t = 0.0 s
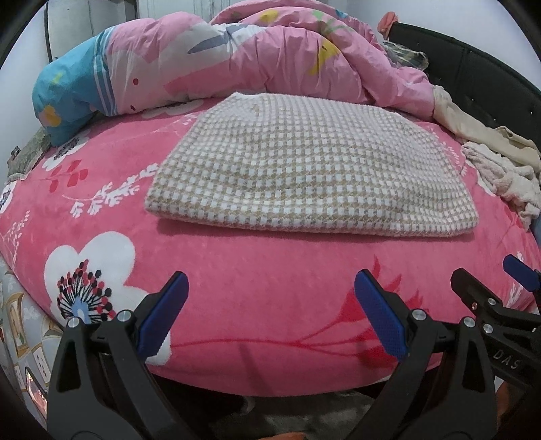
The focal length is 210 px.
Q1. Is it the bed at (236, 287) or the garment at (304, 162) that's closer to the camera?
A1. bed

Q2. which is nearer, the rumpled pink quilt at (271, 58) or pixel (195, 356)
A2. pixel (195, 356)

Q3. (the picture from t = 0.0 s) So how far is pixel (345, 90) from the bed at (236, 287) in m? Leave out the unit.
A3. 0.517

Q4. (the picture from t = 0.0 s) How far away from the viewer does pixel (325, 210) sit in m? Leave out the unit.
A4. 0.214

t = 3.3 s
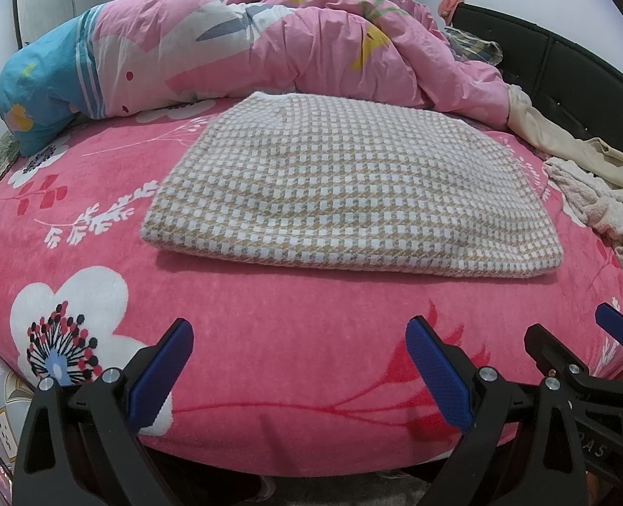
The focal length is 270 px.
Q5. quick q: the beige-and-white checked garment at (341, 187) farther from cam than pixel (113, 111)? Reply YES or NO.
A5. NO

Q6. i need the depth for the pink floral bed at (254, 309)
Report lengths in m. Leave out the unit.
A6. 0.206

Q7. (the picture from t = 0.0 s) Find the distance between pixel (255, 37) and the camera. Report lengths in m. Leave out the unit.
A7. 0.358

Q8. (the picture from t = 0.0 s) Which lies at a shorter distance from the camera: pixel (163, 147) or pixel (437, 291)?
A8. pixel (437, 291)

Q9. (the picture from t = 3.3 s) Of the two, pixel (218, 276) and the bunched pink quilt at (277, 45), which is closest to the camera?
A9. pixel (218, 276)

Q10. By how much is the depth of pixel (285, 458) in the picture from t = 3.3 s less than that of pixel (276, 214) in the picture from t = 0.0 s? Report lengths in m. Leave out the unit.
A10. 0.072

